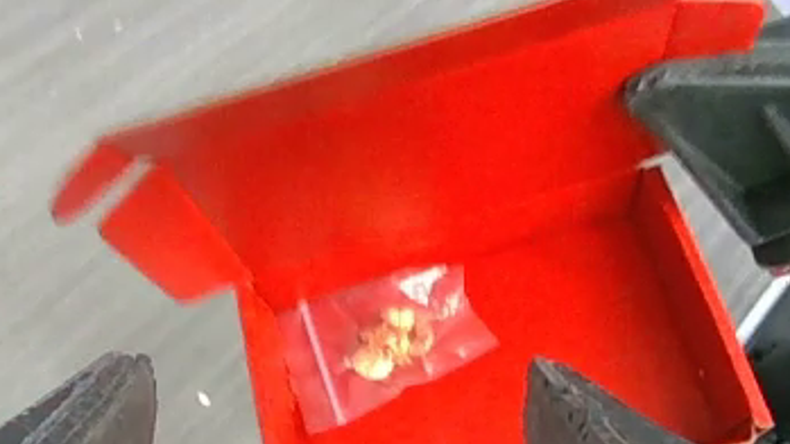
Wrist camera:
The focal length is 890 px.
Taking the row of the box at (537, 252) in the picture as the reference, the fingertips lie below it.
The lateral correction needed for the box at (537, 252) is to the right.
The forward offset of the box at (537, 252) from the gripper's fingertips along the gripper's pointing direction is 0.093 meters.
